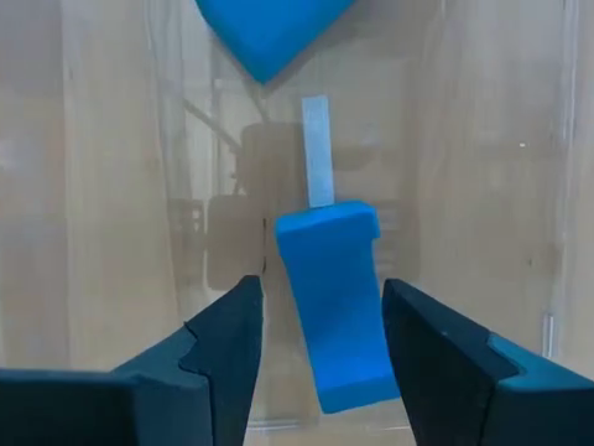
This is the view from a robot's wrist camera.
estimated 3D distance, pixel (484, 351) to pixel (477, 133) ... 4.4 in
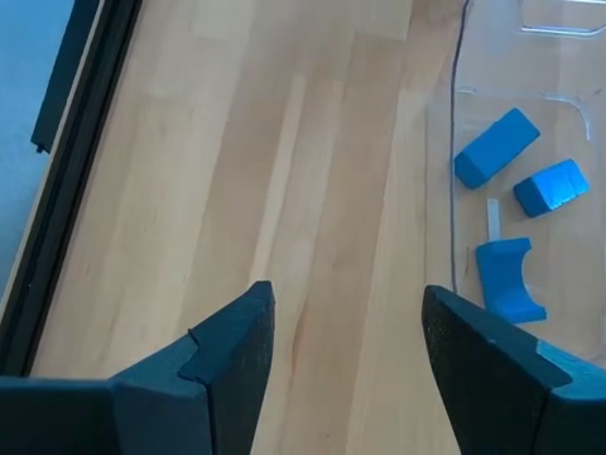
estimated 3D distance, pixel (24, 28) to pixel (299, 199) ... 55.0 in
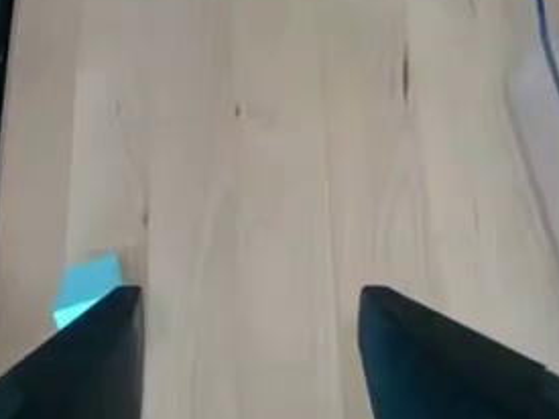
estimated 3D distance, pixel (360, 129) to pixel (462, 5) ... 3.5 in
